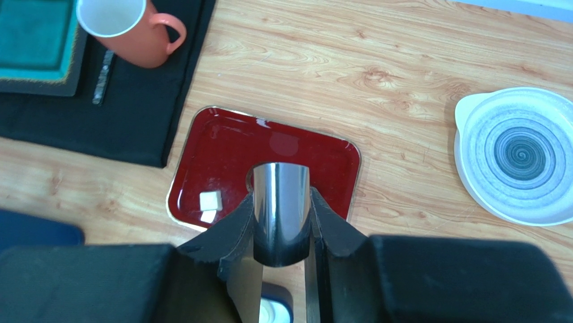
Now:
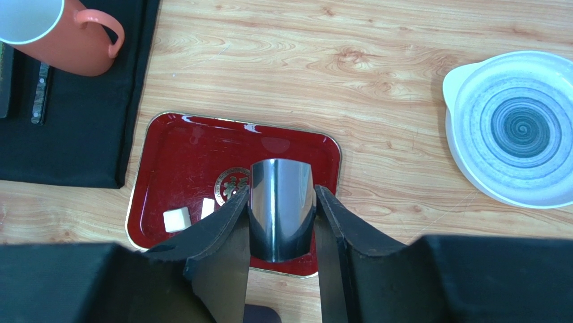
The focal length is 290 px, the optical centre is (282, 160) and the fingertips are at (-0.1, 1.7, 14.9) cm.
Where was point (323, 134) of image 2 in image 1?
[346, 141]
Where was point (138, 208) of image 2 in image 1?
[177, 187]
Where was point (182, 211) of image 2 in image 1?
[216, 194]
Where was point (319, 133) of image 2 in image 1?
[343, 139]
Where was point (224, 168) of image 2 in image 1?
[257, 161]
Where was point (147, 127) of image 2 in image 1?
[192, 118]
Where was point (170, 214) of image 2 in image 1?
[205, 196]
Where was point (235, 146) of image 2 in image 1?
[269, 143]
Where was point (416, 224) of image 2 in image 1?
[420, 228]
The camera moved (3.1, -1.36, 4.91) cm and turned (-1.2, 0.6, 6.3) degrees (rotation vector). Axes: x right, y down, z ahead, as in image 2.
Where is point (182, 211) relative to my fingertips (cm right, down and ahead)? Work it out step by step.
In image 1: (216, 194)
Lens distortion: small
With the camera's turn undone = (216, 194) rotated by (1.2, -0.6, -6.3) degrees = (217, 195)
Shift in x = 217 − 182 = 35 px
Pixels from centre = 217 − 282 = -65 px
Depth = (focal length × move right − pixels from centre × move ahead) / shift = (290 × 3.1 − (-65) × 4.91) / 35 = (899 − (-319.15)) / 35 = 1218.15 / 35 = 34.8 cm
Right of the camera = (x − centre x) × depth / focal length = (182 − 282) × 34.8 / 290 = -12.0 cm
Down from the camera = (y − centre y) × depth / focal length = (211 − 160) × 34.8 / 290 = 6.1 cm
From the fingertips = (right, down, depth) − fingertips = (-12.0, 6.1, 34.8) − (-0.1, 1.7, 14.9) = (-11.9, 4.4, 19.9) cm
Would closing now pinch that exact spot? no
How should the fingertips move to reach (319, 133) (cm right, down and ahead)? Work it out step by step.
In image 1: (343, 139)
Lens distortion: small
With the camera's turn undone = (343, 139) rotated by (1.2, -0.6, -6.3) degrees = (337, 127)
Shift in x = 337 − 319 = 18 px
Pixels from centre = 337 − 282 = 55 px
Depth = (focal length × move right − pixels from centre × move ahead) / shift = (290 × 3.1 − 55 × 4.91) / 18 = (899 − 270.05) / 18 = 628.95 / 18 = 34.9 cm
Right of the camera = (x − centre x) × depth / focal length = (319 − 282) × 34.9 / 290 = 4.5 cm
Down from the camera = (y − centre y) × depth / focal length = (133 − 160) × 34.9 / 290 = -3.2 cm
From the fingertips = (right, down, depth) − fingertips = (4.5, -3.2, 34.9) − (-0.1, 1.7, 14.9) = (4.6, -4.9, 20.0) cm
Would closing now pinch that exact spot? no
